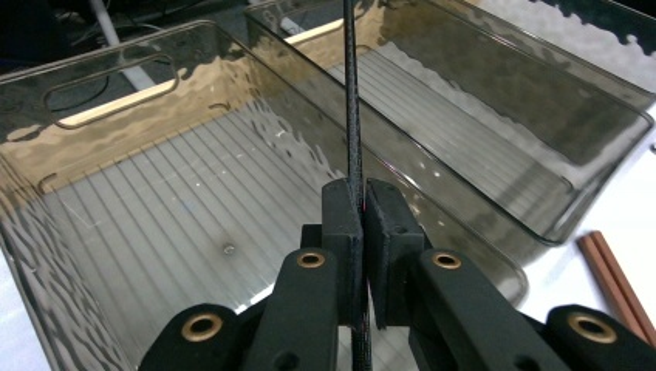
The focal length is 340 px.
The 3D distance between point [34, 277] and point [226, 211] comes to 112 mm.
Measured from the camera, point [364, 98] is 323 mm away.
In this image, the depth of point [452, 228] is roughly 161 mm.
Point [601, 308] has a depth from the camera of 218 mm.
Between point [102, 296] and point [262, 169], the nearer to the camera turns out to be point [102, 296].
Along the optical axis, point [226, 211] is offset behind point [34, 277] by 100 mm.
